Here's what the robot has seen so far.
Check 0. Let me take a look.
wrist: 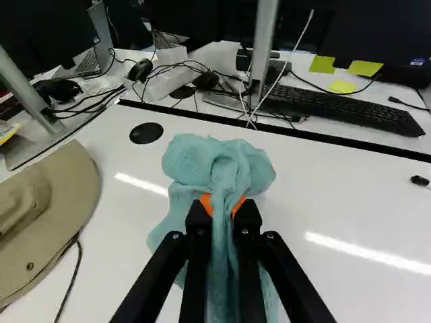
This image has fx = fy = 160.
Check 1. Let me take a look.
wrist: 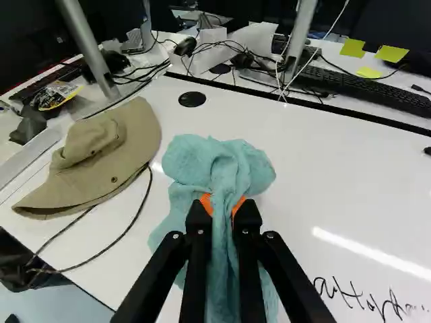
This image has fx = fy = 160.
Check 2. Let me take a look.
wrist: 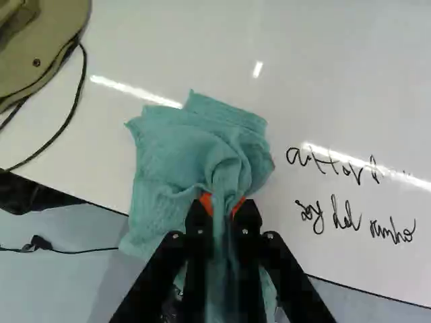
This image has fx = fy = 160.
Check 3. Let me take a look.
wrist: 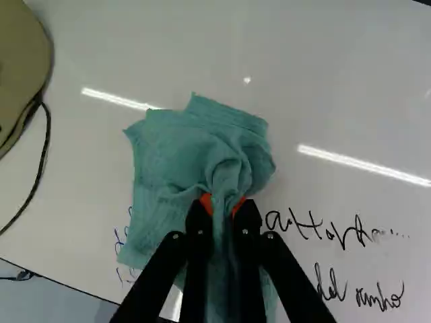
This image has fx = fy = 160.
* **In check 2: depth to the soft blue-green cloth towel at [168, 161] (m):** 0.177
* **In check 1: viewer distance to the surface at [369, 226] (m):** 0.285
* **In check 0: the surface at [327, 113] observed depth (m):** 0.458
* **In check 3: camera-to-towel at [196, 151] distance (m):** 0.175
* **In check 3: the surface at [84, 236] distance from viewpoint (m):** 0.197
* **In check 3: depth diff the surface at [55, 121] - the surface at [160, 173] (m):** 0.045
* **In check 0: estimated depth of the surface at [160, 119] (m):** 0.477
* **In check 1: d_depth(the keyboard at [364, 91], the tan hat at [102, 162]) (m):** 0.159
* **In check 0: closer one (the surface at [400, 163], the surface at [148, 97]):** surface at [400, 163]
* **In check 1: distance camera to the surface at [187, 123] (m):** 0.446
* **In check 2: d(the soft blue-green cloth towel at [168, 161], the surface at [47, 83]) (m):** 0.250
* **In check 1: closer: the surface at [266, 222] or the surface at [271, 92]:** surface at [266, 222]
